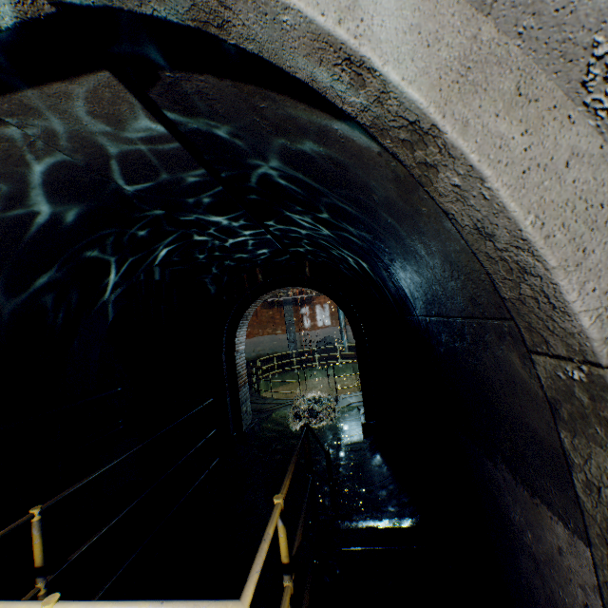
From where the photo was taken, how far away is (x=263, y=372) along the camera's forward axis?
63.7 ft

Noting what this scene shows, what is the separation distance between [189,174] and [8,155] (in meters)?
1.22

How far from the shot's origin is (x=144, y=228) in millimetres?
3822

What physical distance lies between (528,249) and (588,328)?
0.19 m

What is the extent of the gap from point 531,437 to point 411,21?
5.56 ft

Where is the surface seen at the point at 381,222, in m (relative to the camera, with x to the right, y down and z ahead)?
(0.58, -0.60, 2.26)

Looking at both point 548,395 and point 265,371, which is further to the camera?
point 265,371

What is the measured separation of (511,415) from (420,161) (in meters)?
1.46

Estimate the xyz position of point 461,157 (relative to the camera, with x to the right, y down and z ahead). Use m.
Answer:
(0.35, -0.33, 0.68)

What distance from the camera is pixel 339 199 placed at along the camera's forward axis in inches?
99.3

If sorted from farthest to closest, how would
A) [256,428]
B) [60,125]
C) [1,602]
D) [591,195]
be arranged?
[256,428]
[60,125]
[1,602]
[591,195]

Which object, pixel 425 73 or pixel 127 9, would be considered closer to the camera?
pixel 425 73

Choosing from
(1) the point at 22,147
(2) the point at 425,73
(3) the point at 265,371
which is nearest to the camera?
(2) the point at 425,73

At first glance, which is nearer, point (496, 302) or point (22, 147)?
point (496, 302)

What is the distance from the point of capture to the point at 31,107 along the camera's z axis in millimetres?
1748

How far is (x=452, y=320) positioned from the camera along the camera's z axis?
2074 millimetres

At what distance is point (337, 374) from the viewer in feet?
62.5

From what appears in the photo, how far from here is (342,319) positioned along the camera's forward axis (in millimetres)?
21984

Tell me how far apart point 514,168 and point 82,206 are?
3.55 meters

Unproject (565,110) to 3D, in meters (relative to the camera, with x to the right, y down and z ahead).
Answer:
(0.54, -0.40, 0.63)

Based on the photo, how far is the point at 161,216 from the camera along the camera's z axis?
3736mm

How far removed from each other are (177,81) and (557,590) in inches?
130

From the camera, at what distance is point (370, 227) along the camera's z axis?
8.53ft
